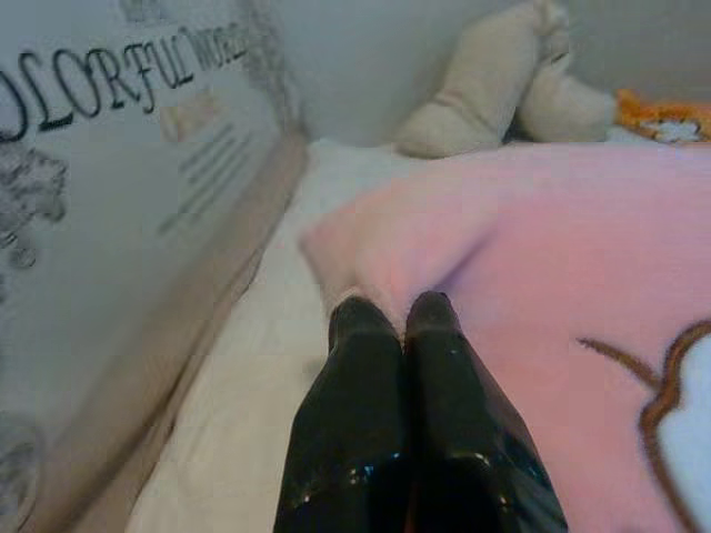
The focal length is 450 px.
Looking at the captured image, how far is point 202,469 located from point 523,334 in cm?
33.7

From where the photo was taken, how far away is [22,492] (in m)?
0.294

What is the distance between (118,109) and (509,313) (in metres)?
0.471

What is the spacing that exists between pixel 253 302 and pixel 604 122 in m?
0.868

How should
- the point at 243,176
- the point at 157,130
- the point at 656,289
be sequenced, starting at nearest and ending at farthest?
1. the point at 656,289
2. the point at 157,130
3. the point at 243,176

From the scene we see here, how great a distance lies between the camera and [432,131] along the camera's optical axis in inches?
39.27

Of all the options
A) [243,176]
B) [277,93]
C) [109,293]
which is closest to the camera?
[109,293]

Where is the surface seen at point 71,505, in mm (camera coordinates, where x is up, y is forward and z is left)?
(-163, 317, 201)

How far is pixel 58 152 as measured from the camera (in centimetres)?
36.7

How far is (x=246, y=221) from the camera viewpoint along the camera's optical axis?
2.309 feet

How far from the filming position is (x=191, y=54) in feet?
2.081

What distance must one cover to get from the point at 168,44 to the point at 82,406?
451mm

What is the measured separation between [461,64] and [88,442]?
1007mm

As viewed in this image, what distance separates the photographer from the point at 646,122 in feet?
3.602

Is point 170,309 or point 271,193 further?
point 271,193

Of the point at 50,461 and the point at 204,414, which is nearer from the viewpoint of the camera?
the point at 50,461

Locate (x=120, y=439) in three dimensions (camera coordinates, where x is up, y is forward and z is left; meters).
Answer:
(-0.136, 0.368, 0.194)

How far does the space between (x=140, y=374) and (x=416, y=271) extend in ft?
1.287

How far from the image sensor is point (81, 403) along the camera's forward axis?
0.358 m

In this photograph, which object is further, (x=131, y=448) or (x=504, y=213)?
(x=131, y=448)

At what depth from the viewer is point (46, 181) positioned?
352mm

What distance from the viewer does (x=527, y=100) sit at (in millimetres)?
1020

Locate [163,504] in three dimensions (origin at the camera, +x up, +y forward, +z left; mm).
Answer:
(-176, 342, 148)
